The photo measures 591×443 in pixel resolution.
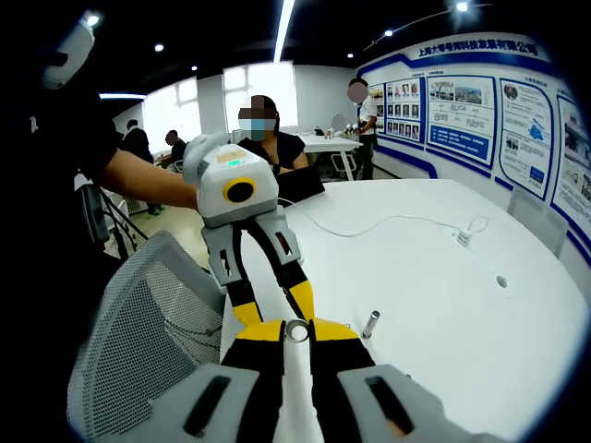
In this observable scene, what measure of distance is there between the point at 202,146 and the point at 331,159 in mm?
2311

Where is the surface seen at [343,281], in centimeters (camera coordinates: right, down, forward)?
(8.1, 9.8, 34.1)

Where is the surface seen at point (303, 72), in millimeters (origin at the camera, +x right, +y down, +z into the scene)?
(106, -3525, 3368)

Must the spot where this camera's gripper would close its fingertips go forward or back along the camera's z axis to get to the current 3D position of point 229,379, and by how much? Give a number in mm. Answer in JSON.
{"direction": "back", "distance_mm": 78}

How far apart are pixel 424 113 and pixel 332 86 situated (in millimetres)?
2481

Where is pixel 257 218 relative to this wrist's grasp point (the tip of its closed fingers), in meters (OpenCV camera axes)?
(-0.045, -0.072, 0.063)

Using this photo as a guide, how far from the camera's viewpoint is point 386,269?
355 millimetres

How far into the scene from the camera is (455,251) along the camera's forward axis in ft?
1.22

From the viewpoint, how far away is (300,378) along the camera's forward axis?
19.5 centimetres

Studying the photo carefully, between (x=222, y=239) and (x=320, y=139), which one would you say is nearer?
(x=222, y=239)

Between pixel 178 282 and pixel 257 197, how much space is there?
0.714 feet

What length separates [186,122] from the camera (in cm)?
350.5

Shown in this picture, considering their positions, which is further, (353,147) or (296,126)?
(296,126)

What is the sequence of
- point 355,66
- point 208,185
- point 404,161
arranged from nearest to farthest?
point 208,185 < point 404,161 < point 355,66

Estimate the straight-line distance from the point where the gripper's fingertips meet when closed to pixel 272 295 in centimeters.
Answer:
21.2

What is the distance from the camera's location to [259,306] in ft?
1.00

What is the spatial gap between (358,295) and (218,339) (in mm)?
260

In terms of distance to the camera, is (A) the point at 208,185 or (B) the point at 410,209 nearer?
(A) the point at 208,185

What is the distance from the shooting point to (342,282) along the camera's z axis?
1.115 feet

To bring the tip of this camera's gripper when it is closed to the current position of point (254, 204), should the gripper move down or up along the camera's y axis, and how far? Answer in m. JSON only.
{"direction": "up", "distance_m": 0.084}

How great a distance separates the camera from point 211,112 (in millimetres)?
3548

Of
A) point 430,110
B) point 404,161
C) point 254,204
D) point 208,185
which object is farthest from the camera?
point 404,161

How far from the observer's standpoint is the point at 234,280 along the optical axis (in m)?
0.16

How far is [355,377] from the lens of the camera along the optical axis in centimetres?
4.9

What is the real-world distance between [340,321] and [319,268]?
0.13 meters

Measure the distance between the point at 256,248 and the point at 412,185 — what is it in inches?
29.46

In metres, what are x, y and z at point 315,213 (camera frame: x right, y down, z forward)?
(0.049, -0.044, 0.577)
